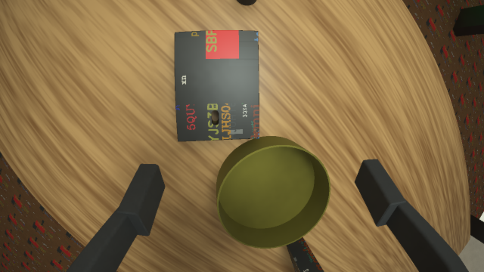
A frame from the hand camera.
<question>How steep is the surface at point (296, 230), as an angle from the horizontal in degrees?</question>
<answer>90</answer>
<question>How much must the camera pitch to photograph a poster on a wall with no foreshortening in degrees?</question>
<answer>76</answer>
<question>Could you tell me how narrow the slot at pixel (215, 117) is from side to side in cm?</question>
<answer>0.6</answer>
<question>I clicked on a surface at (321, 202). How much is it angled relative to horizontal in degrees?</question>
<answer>90</answer>
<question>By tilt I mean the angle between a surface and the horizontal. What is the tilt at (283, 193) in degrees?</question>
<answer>0</answer>
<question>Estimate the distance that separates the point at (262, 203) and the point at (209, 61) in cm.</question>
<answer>14.4</answer>
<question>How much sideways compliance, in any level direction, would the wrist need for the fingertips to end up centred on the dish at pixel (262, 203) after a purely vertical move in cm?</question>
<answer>6.1</answer>
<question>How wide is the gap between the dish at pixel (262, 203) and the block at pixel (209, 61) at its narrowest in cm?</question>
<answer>0.5</answer>
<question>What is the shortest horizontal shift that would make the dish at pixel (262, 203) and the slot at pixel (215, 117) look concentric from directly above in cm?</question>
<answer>8.8</answer>
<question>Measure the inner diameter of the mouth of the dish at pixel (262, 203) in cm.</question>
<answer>10.0</answer>
